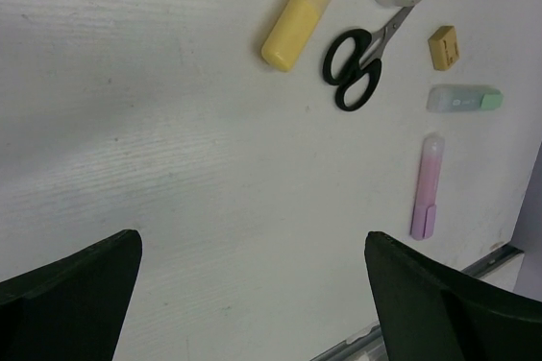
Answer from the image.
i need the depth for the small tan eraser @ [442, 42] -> The camera is 318 millimeters from the small tan eraser @ [442, 42].
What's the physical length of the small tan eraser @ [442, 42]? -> About 35 millimeters.
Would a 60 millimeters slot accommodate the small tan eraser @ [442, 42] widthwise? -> Yep
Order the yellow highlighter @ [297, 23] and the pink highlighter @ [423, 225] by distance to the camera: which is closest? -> That would be the yellow highlighter.
